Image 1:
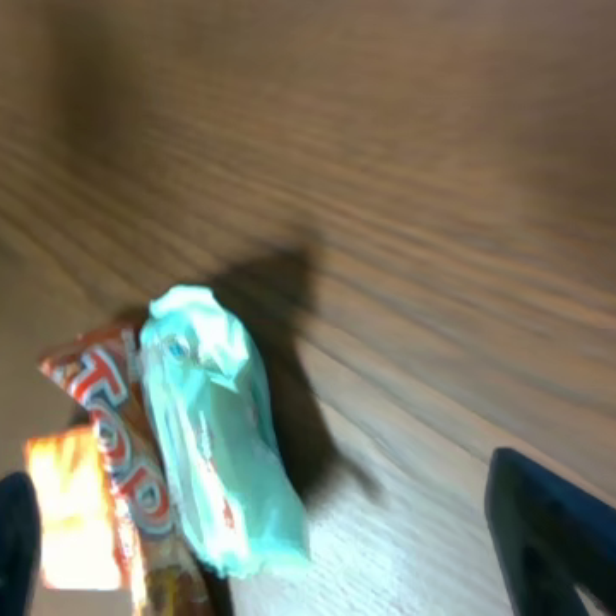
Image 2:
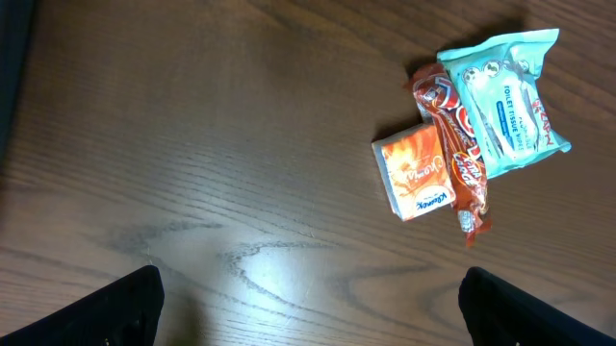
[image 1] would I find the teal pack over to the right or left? left
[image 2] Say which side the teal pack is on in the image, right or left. right
